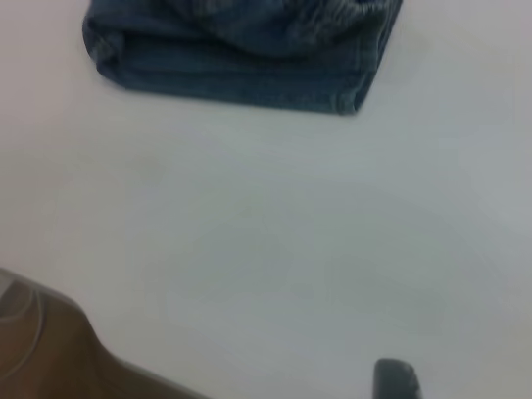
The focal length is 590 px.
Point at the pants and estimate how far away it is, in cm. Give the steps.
Pixel: (246, 54)
Edge pixels: (90, 57), (382, 57)
Size in pixels = 382 - 90 = 292 px
True size: about 26.3 cm
Depth = focal length * true size / size in pixels = 590 * 26.3 / 292 = 53.1 cm
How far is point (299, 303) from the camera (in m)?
0.436
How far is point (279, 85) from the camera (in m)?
0.534
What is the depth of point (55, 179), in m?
0.493
